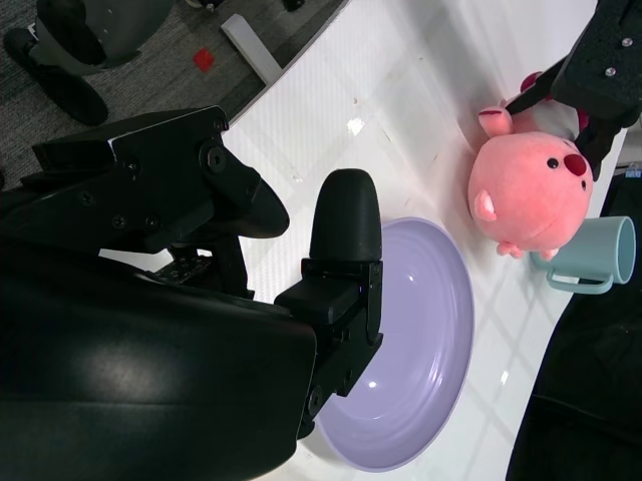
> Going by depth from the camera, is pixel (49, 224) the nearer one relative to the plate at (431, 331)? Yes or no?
Yes.
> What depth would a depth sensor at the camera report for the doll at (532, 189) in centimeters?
34.5 centimeters.
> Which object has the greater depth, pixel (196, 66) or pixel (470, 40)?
Pixel (196, 66).
